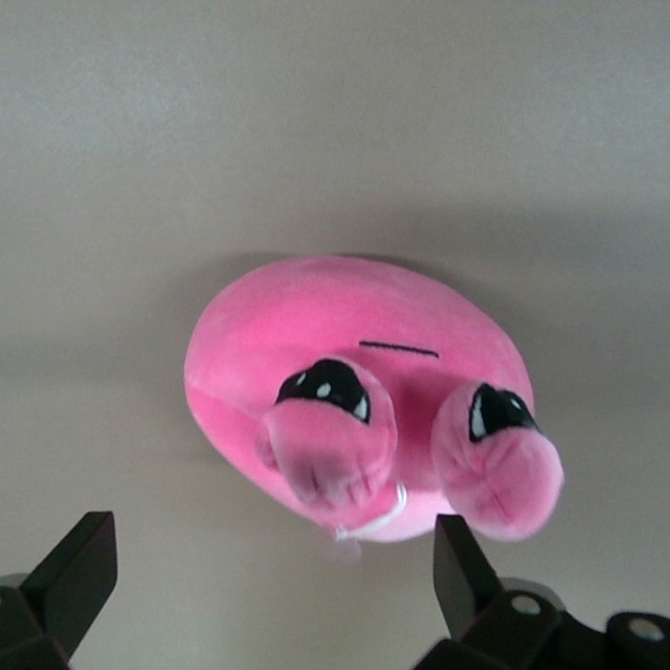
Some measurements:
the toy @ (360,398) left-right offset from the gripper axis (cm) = right 2.9
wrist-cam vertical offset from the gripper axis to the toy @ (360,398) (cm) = up 3.9
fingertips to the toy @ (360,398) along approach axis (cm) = 3.0
